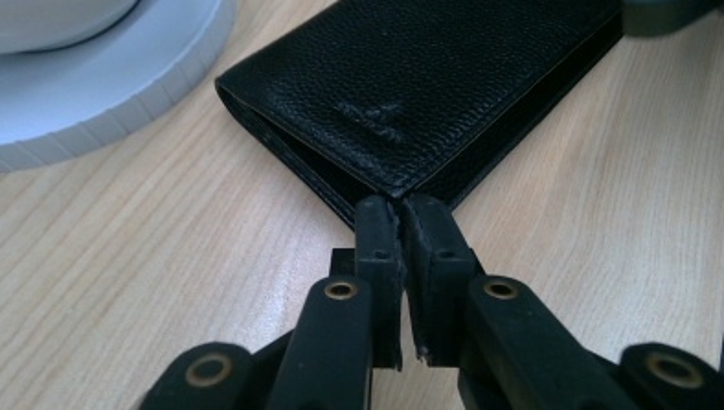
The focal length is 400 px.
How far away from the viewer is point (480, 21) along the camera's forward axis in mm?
142

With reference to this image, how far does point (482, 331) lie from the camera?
65mm

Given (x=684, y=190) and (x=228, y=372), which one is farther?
(x=684, y=190)

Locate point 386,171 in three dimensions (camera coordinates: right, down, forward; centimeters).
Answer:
(0.6, -0.8, 9.8)

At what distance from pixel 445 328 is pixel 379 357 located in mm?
14

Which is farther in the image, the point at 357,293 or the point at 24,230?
the point at 24,230

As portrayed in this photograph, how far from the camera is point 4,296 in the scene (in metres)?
0.126

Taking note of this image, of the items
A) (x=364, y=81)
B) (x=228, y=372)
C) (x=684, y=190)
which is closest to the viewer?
(x=228, y=372)

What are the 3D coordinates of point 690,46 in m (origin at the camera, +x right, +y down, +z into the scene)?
(0.154, -0.074, 0.187)

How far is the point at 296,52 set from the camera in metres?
0.134

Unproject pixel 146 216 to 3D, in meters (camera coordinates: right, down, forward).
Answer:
(-0.077, 0.004, 0.140)

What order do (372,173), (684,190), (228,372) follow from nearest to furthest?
(228,372) → (372,173) → (684,190)

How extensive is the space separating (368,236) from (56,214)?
122mm

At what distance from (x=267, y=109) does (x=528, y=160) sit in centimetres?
10.3

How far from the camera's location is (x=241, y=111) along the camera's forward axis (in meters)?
0.148

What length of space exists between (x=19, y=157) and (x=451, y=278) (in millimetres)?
156

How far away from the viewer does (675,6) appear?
0.348 feet

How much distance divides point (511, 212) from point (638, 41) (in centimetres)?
11.6

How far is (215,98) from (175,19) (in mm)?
36

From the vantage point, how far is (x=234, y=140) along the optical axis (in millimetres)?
155

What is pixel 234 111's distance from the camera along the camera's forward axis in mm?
152

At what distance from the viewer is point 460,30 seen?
138mm

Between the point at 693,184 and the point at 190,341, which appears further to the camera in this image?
the point at 693,184
